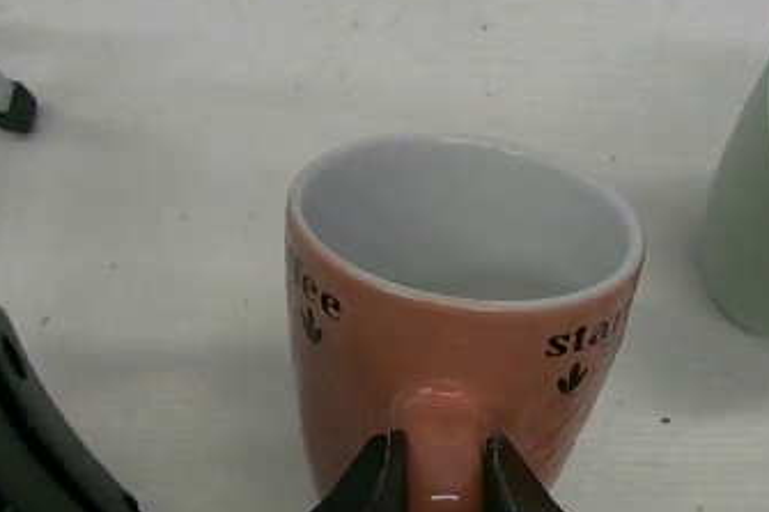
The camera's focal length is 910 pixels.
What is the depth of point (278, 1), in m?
0.312
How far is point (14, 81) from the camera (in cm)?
28.8
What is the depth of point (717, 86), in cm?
30.4
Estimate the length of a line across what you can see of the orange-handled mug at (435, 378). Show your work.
True size ≈ 5.7 cm
Endpoints: (297, 378), (604, 378)
Size in the image = 604 − 297 = 307 px
